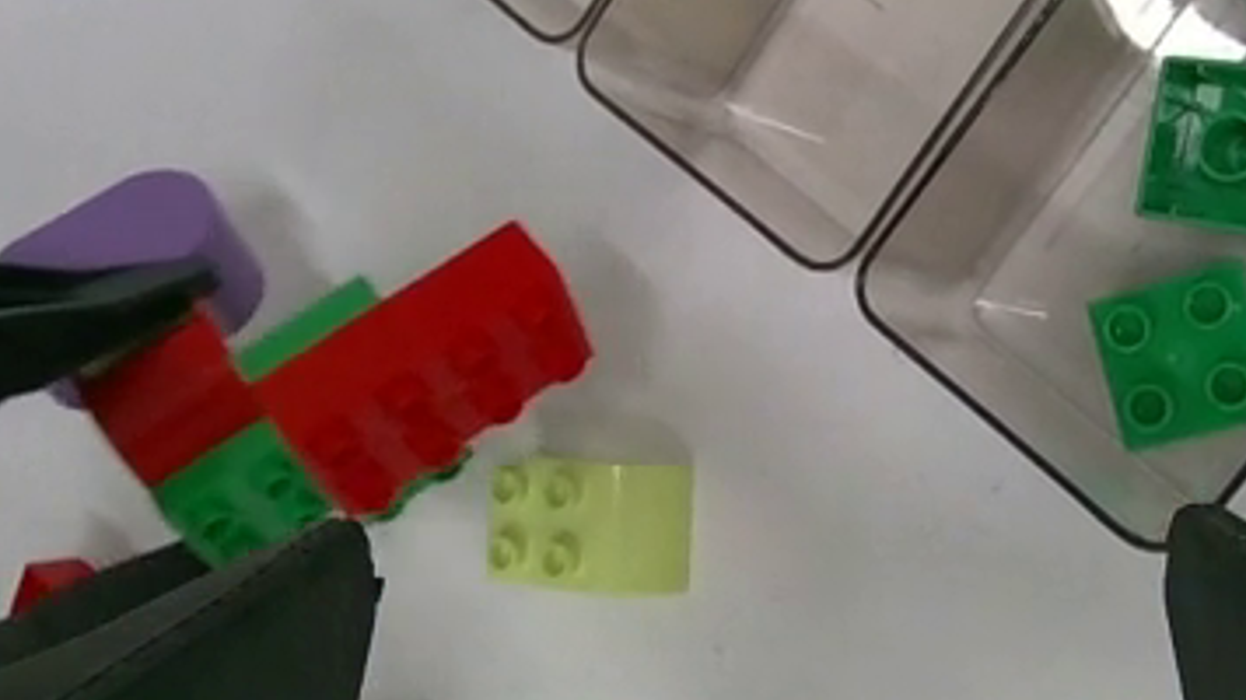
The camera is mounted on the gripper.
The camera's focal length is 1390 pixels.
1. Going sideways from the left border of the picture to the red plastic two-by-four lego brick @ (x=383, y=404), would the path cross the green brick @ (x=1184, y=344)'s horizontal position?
No
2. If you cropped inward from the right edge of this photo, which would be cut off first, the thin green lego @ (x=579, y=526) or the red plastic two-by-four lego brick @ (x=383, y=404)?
The thin green lego
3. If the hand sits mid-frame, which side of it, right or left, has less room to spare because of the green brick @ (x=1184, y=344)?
Right
